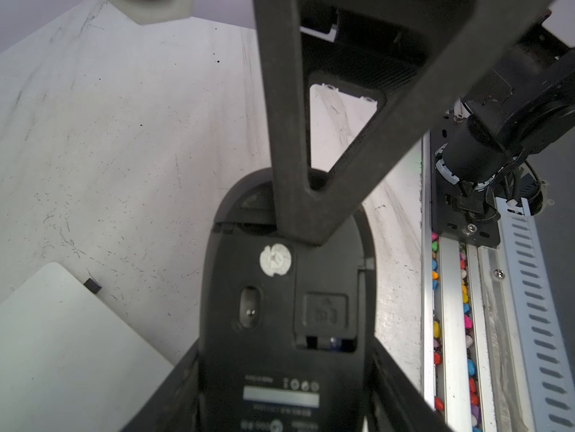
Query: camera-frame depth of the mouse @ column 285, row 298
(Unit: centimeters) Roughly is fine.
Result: 8 cm
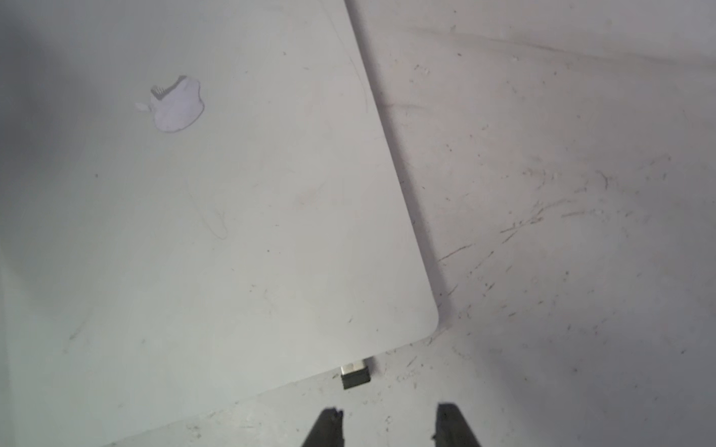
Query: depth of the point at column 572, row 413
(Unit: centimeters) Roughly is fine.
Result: 16 cm
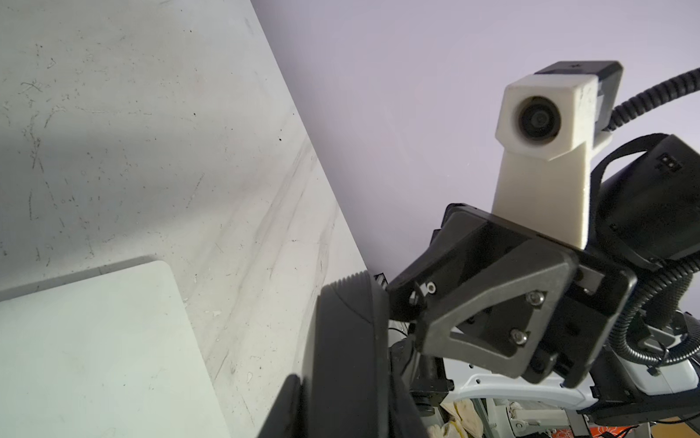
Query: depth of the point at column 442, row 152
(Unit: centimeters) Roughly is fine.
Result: 64 cm
